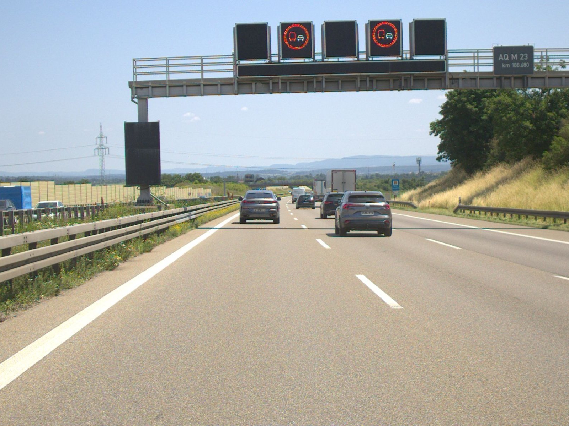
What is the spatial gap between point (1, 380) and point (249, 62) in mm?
43375

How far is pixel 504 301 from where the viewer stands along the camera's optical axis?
16964 mm

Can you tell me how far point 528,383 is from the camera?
9.70 metres

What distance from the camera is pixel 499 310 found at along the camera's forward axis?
15.5 meters

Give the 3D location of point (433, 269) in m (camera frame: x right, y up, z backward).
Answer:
(2.88, -1.10, -23.55)

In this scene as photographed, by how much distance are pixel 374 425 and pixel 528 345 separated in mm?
4477

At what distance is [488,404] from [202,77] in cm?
4510

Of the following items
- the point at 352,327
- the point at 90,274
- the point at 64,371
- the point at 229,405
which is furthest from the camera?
the point at 90,274

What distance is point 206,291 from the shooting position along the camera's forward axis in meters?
18.2

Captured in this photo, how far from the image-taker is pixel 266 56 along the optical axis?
5234cm

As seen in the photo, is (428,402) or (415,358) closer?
(428,402)

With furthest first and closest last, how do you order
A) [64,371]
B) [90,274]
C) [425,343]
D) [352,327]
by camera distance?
1. [90,274]
2. [352,327]
3. [425,343]
4. [64,371]

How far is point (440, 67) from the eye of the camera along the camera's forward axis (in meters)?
52.1

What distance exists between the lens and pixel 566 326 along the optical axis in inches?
538

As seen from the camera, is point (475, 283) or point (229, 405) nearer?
point (229, 405)

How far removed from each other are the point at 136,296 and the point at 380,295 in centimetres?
352

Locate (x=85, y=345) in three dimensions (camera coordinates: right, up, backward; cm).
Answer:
(-192, -127, -1174)

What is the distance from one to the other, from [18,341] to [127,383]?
295 centimetres

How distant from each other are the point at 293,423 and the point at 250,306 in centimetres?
777

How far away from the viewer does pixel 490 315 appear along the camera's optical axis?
14.9 m

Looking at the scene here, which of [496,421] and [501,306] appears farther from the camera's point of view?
[501,306]

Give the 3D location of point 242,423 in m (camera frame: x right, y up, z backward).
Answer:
(-0.28, -1.35, -7.87)

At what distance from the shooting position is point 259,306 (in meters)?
15.9
